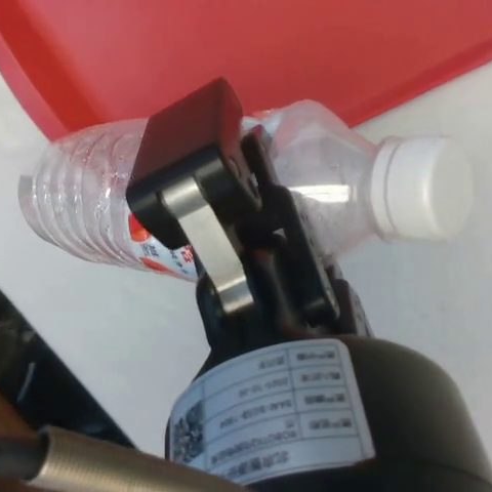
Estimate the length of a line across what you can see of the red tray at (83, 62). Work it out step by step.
Real span ≈ 32.5 cm
Edges: (0, 69), (470, 69)
Span in the image = 470 − 0 = 470 px
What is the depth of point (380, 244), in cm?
48.3
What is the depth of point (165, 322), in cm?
60.7
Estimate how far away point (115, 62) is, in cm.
46.9
